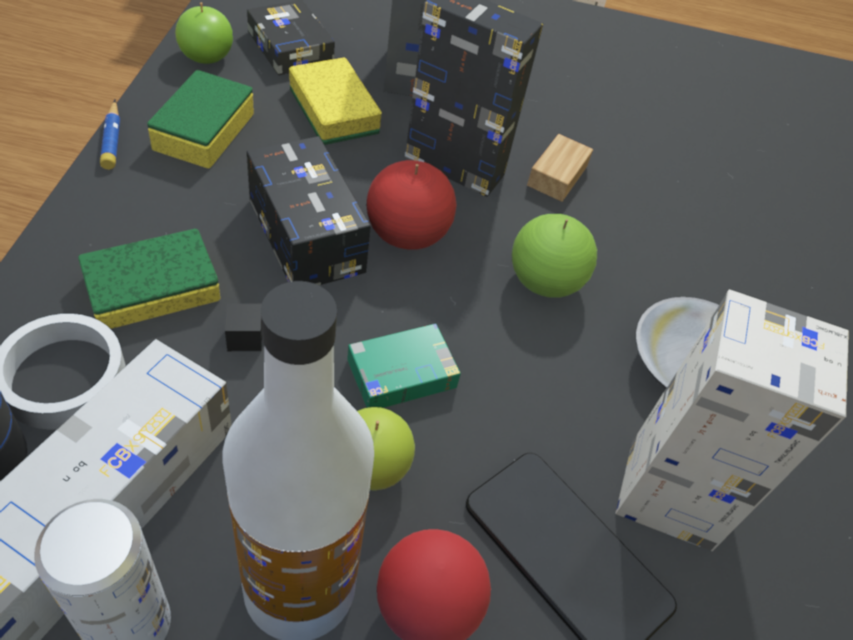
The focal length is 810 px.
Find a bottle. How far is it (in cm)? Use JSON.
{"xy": [298, 474], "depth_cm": 37.7}
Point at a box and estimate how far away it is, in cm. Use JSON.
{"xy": [289, 35], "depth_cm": 90.5}
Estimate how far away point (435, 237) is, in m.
0.732
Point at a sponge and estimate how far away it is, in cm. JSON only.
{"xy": [149, 278], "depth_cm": 67.2}
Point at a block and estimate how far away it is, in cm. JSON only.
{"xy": [243, 327], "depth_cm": 65.2}
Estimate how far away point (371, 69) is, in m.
0.934
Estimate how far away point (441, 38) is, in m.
0.724
